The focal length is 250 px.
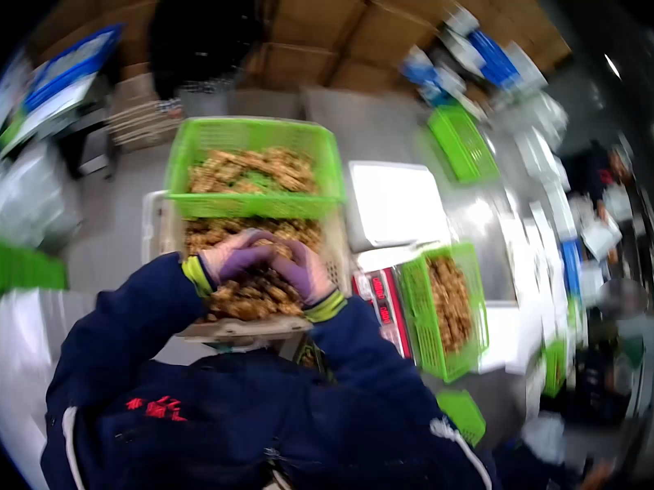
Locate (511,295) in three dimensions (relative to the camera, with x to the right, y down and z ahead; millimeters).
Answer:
(878, 228, 944)

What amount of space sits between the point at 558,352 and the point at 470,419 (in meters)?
1.021

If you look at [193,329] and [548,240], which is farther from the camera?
[548,240]

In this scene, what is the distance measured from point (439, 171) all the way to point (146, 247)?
1.098 m

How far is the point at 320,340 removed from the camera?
1.221ft

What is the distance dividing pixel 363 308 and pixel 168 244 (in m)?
0.367

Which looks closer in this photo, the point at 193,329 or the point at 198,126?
the point at 193,329

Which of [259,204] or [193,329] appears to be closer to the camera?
[193,329]

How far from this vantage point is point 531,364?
925 millimetres

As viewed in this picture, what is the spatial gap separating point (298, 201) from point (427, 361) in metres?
0.526

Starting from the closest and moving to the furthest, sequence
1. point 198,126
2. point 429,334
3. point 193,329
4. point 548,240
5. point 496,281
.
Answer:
point 193,329 → point 198,126 → point 429,334 → point 496,281 → point 548,240

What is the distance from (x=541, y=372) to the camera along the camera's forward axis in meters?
0.883

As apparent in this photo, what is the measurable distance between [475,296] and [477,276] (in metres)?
0.063

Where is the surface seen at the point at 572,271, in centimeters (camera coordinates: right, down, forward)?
(183.0, 15.8, 118.9)

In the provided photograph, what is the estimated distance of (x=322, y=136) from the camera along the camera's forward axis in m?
0.563

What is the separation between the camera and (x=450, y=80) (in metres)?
1.842

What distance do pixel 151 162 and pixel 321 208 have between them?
1.341 metres

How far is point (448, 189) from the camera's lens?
0.975 meters

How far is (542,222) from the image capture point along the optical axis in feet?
4.046

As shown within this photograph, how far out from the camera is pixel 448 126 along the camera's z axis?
35.05 inches

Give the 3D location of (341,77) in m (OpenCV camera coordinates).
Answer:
(0.095, -1.328, 1.660)

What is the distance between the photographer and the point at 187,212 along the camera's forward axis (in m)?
0.472

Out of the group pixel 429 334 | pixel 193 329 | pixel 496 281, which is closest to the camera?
pixel 193 329
